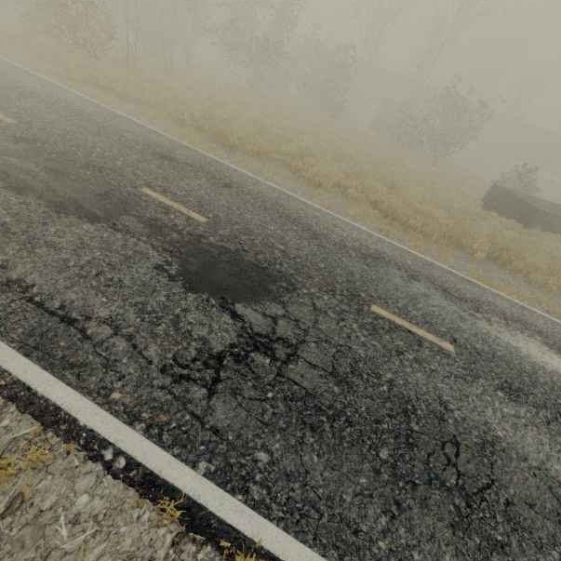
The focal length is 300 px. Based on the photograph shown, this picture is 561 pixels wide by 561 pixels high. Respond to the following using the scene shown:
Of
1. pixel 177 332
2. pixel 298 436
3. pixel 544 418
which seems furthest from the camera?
pixel 544 418

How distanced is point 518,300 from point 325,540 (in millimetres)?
8377

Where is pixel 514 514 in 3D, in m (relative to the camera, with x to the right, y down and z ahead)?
(2.49, 2.49, 3.26)

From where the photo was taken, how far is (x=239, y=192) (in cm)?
737

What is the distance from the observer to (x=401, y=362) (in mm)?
4450

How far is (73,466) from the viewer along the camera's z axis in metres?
2.52

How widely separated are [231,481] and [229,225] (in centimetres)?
435

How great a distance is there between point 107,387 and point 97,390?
0.09 m

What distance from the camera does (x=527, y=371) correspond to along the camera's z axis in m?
5.28

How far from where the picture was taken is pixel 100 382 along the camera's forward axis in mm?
2971

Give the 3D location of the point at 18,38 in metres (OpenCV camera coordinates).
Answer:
(-12.01, -11.07, 13.23)

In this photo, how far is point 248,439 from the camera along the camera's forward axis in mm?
2999

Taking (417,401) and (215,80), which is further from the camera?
(215,80)

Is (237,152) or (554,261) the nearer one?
(237,152)

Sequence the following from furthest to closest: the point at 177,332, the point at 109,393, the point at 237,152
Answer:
the point at 237,152, the point at 177,332, the point at 109,393

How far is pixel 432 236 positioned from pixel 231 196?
672 cm

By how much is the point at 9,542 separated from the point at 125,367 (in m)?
1.43

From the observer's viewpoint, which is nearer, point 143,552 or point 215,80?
point 143,552

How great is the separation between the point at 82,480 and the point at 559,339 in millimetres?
8939

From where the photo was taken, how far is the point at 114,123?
8387 millimetres

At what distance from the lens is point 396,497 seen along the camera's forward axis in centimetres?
302
